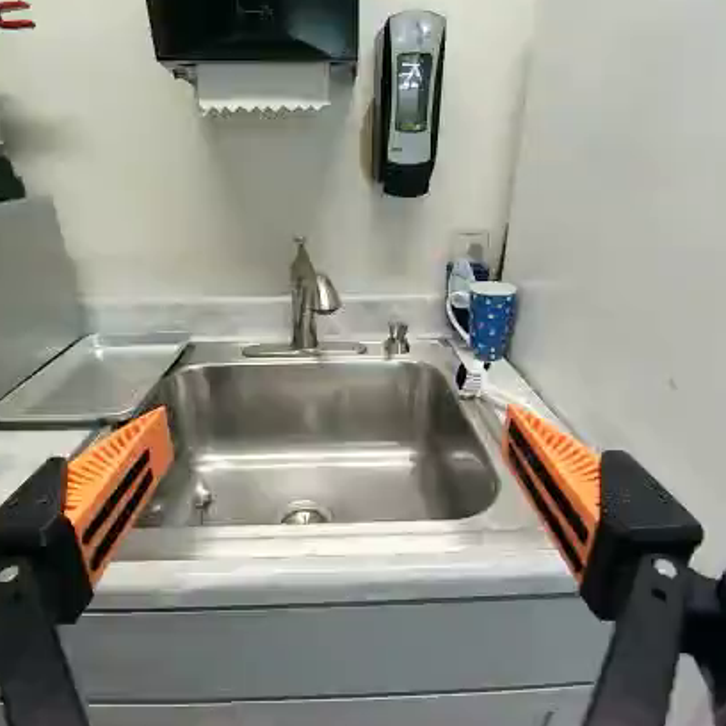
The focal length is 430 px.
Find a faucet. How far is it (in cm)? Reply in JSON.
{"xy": [314, 296], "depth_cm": 65.8}
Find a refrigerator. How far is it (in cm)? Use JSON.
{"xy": [694, 260], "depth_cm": 40.8}
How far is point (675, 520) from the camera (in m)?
0.111
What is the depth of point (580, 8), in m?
0.591
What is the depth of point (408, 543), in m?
0.456
